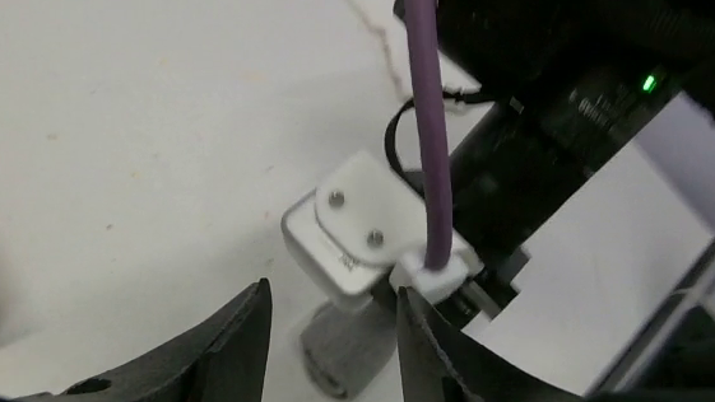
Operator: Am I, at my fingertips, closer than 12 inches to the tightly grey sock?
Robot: Yes.
